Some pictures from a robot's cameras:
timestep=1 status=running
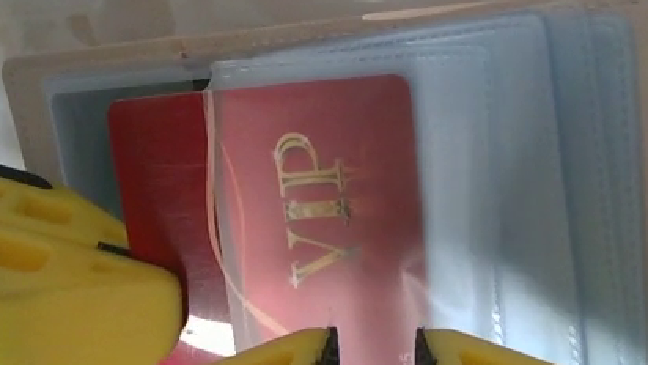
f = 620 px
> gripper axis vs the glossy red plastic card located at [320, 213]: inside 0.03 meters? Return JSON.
{"estimate": true}
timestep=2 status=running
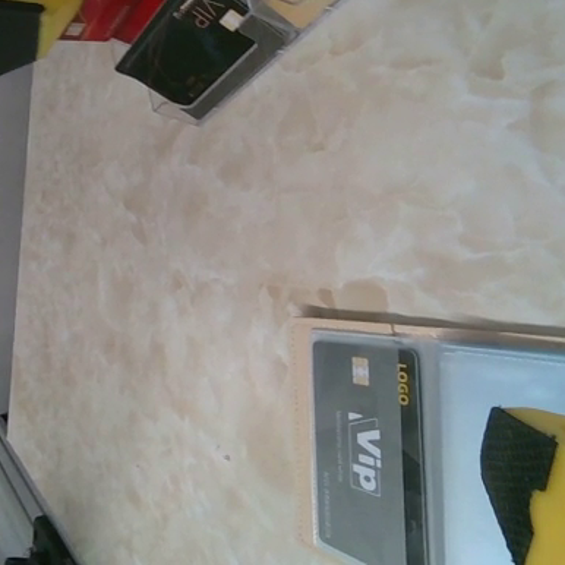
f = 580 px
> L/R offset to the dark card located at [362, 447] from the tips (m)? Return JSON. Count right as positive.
{"right_m": 0.064}
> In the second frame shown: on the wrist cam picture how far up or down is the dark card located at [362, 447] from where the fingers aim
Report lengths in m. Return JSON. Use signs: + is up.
{"up_m": -0.111}
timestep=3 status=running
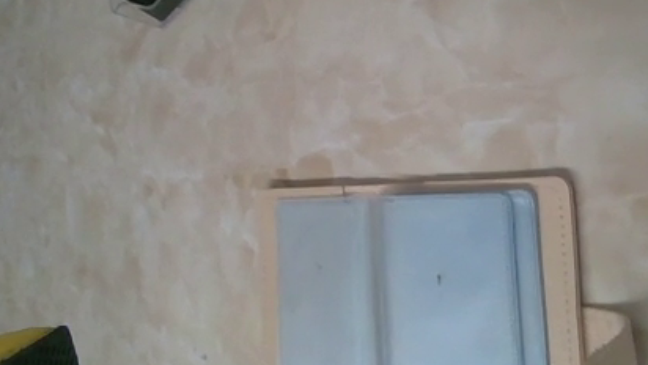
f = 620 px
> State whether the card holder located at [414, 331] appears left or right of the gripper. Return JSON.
{"estimate": "right"}
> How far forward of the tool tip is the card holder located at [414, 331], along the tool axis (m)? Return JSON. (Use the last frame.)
{"estimate_m": 0.108}
